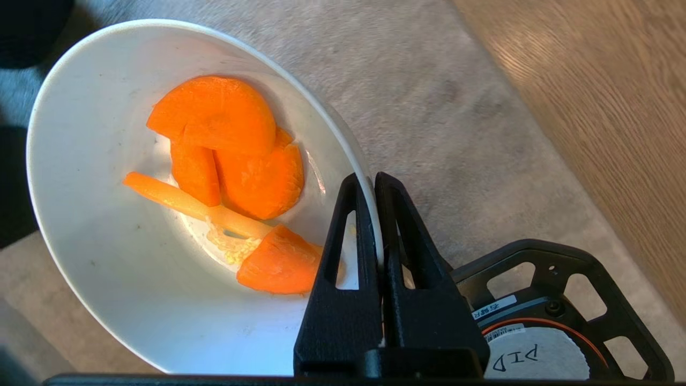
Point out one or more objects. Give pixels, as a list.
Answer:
- dish [107,278]

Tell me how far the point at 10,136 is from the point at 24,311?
1.853ft

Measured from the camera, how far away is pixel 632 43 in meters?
0.64

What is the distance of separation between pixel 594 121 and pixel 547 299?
62.9cm

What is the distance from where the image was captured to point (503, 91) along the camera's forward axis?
0.69 metres

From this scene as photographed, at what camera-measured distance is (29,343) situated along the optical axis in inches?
42.87

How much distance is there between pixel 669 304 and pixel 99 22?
140.9cm

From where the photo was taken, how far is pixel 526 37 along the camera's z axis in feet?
2.16

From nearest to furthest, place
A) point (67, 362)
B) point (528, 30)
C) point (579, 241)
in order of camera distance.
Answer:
point (528, 30) → point (579, 241) → point (67, 362)

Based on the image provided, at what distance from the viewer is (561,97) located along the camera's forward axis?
678 mm

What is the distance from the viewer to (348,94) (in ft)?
2.40

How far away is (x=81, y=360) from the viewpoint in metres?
1.08

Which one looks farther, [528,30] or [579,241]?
[579,241]

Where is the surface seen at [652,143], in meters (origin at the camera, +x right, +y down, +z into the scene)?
(0.607, -0.102, 0.677)

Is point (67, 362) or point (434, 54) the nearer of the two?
point (434, 54)

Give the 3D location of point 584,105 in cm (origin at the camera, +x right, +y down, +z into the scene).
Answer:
(47.1, -17.5, 67.5)

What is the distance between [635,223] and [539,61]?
0.40 metres

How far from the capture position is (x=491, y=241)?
767 mm
